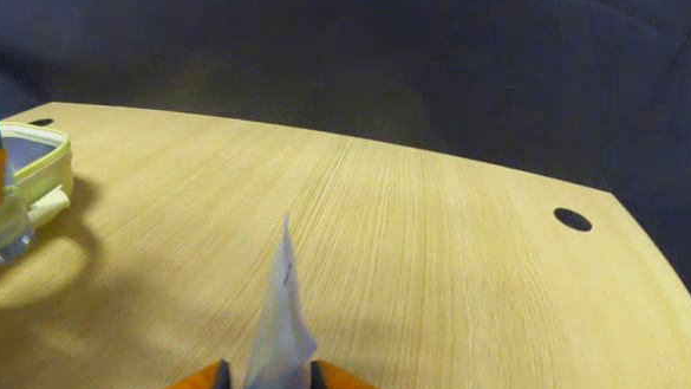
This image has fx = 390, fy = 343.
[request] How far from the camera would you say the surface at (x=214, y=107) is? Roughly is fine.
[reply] About 58cm
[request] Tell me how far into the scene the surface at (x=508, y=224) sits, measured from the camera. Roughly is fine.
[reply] About 40cm
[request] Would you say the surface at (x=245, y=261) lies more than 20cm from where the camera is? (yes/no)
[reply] Yes
